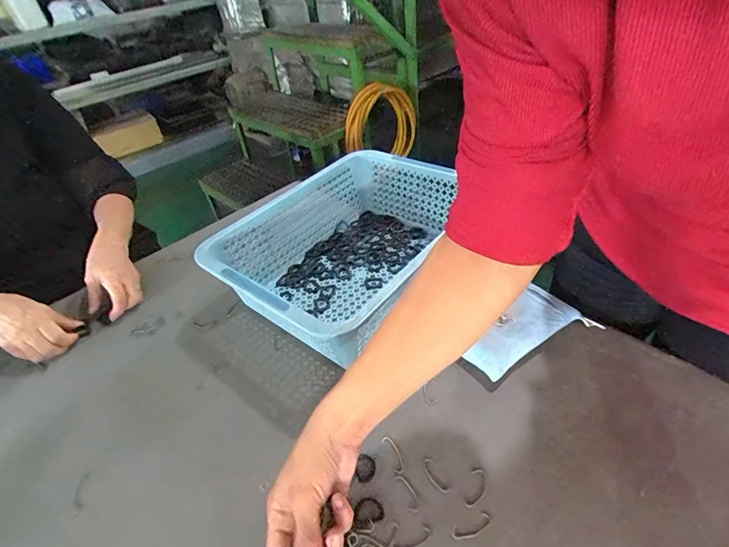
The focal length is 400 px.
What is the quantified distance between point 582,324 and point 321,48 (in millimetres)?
2224

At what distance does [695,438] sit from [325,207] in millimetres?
603

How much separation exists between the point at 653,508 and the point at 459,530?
0.590 feet

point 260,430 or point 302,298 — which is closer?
point 260,430

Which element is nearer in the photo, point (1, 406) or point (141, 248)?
point (1, 406)

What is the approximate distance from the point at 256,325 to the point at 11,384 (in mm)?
340

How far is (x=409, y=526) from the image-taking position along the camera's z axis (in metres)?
0.375

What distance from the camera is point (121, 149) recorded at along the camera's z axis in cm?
231.9

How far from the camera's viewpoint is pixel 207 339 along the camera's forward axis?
1.932 ft

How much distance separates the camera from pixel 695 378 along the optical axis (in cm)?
46.1

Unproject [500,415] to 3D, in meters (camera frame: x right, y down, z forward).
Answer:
(0.154, 0.161, 0.451)

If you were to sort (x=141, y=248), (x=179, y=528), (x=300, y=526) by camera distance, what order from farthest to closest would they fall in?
(x=141, y=248)
(x=179, y=528)
(x=300, y=526)

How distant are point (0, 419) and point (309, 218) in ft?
1.685

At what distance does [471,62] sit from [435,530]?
389 mm

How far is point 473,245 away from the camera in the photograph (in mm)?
331

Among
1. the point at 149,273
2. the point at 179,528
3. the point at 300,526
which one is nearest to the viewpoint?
the point at 300,526

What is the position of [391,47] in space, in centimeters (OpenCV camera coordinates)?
(11.2, -95.3, 166.5)

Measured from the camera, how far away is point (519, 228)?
1.027ft

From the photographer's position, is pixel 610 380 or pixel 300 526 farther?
pixel 610 380

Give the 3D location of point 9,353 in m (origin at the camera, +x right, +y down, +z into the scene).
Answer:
(-0.510, 0.114, 0.569)

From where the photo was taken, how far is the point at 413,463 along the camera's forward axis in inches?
16.57

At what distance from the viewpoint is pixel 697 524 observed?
354 millimetres

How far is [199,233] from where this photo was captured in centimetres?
81.6
